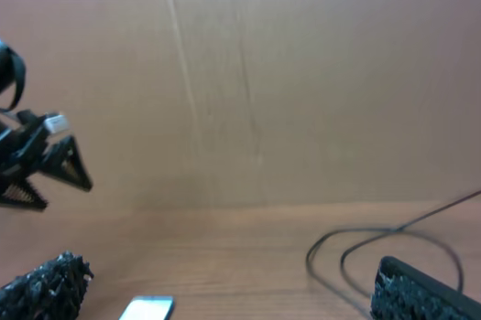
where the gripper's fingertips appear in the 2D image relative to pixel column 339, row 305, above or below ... above
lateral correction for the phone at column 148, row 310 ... left
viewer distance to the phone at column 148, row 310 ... 435 mm
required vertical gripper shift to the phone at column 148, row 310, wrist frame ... 309 mm down
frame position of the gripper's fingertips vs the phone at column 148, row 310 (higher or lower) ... higher
